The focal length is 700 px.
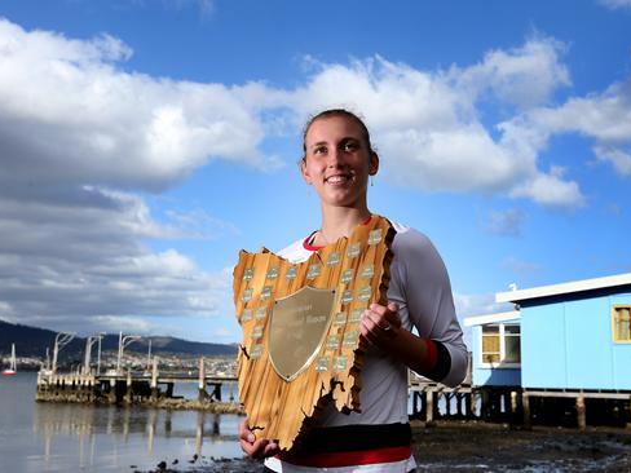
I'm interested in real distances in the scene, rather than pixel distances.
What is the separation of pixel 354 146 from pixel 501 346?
84.4 feet

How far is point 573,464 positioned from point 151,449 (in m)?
17.1

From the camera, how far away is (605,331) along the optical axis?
69.6 ft

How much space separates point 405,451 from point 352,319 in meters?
0.43

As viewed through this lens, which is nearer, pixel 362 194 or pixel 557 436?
pixel 362 194

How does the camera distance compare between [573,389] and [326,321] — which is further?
[573,389]

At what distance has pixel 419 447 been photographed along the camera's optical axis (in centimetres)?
2117

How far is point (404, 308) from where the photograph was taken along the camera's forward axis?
2.20 m

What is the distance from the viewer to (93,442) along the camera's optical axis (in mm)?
30152

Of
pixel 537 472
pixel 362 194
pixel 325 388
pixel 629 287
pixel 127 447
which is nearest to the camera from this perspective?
pixel 325 388

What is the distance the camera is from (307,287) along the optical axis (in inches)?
89.3

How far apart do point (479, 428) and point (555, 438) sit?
15.4 feet

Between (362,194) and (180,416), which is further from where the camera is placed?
(180,416)

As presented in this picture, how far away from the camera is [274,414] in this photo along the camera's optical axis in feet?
7.05

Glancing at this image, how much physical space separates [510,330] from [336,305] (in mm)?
25580

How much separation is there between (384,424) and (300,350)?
35 cm

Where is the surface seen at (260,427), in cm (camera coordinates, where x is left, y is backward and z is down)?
(17, -217, 59)

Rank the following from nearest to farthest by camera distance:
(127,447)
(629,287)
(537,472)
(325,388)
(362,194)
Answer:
(325,388) < (362,194) < (537,472) < (629,287) < (127,447)

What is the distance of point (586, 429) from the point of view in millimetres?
22733

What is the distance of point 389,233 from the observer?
6.74ft

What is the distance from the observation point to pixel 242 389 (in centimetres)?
231

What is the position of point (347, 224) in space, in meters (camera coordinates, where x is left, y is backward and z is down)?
(-0.11, -2.38, -0.04)

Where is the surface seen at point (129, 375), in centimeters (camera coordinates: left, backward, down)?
(1354, -5175, 1018)
